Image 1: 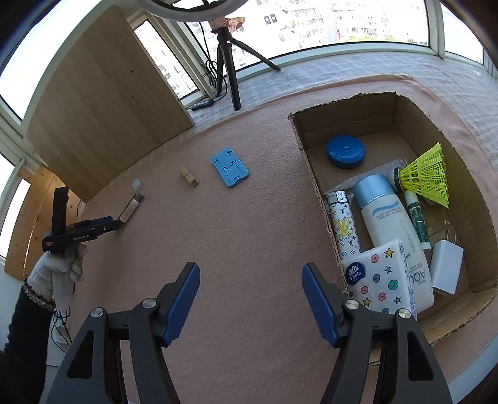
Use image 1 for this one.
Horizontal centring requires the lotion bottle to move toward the left.
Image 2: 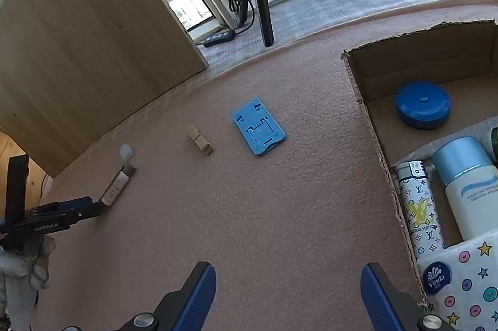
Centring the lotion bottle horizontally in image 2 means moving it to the left.
